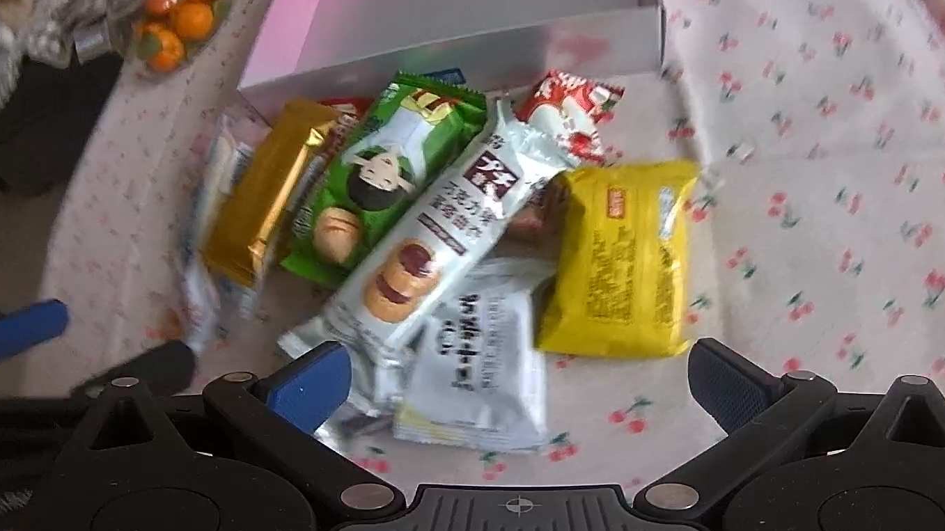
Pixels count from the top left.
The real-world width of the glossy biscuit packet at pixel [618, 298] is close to 5.2 centimetres.
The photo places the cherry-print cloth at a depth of 20.4 centimetres.
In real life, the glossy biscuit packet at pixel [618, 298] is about 8.2 centimetres long.
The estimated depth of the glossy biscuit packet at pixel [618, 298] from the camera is 20.0 centimetres.
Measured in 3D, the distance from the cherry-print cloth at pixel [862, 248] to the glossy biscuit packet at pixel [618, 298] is 12.2 centimetres.
